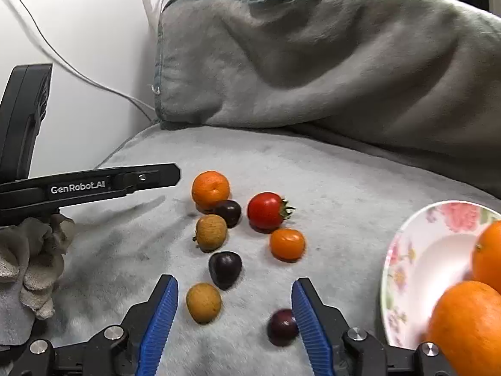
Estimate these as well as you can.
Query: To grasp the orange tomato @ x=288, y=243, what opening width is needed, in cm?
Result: 2.7
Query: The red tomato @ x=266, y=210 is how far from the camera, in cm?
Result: 21.4
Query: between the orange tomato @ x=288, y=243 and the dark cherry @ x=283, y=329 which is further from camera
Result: orange tomato
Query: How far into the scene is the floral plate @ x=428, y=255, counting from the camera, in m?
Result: 0.158
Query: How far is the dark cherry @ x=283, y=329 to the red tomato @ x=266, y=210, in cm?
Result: 9.8
